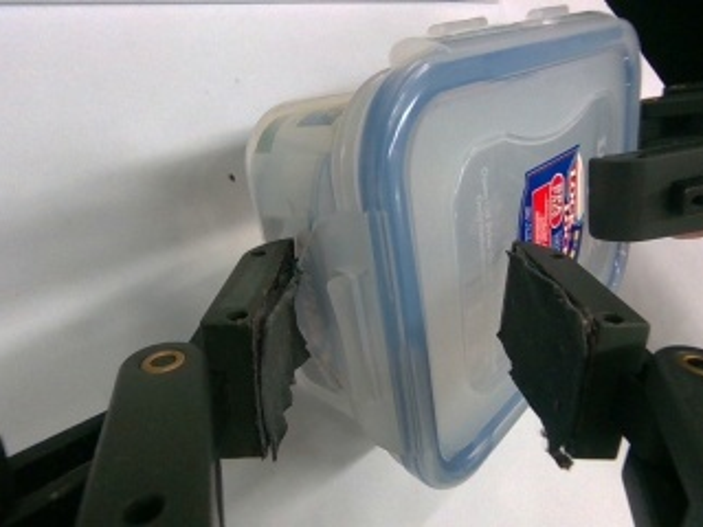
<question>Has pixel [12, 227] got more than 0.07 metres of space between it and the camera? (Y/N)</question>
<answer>Y</answer>
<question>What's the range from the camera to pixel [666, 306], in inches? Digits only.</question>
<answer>10.3</answer>
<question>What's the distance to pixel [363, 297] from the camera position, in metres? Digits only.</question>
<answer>0.086</answer>
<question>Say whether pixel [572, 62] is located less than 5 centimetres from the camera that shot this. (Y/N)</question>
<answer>N</answer>
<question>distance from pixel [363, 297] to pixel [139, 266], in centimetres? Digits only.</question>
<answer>7.3</answer>
